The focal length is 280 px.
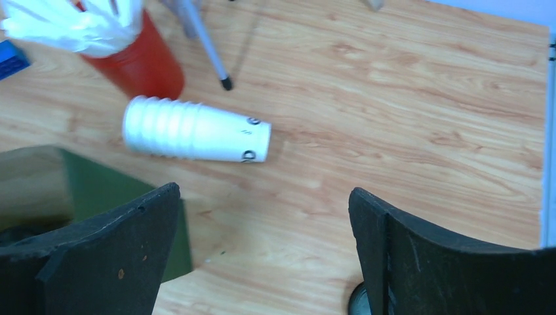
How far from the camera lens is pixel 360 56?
513mm

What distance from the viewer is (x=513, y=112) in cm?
48.2

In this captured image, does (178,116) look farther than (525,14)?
No

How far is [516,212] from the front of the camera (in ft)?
1.436

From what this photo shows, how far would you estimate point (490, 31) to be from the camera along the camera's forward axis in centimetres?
52.5

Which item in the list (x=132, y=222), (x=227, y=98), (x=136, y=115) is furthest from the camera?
(x=227, y=98)

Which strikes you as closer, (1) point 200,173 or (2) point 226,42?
(1) point 200,173

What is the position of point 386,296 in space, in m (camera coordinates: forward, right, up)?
(0.097, 0.039, -0.049)

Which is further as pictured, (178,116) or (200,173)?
(200,173)

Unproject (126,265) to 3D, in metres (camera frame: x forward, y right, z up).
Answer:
(0.096, -0.051, -0.038)

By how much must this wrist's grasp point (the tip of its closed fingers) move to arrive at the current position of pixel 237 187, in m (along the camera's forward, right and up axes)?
(0.302, -0.055, -0.032)

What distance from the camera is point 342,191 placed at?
449mm

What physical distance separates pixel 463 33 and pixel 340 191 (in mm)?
389

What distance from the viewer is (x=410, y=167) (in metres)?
0.458

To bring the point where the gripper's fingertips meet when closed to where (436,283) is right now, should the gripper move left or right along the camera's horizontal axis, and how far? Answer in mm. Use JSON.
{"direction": "right", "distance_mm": 44}

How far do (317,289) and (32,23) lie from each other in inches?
18.69

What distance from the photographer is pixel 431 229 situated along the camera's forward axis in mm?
86

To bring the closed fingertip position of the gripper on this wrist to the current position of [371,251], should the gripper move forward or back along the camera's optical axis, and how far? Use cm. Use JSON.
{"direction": "back", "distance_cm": 3.7}

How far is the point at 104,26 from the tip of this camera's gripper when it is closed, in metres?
0.274

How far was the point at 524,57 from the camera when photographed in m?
0.510

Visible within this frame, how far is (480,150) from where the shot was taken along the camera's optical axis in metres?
0.465

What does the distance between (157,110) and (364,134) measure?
1.076 ft

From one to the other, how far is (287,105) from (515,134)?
0.389 metres

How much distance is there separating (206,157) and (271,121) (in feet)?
0.428

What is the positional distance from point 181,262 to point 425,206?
37.6cm

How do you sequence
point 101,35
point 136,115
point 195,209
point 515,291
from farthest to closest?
1. point 195,209
2. point 136,115
3. point 101,35
4. point 515,291

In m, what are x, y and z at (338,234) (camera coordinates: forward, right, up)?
(0.431, 0.097, -0.121)
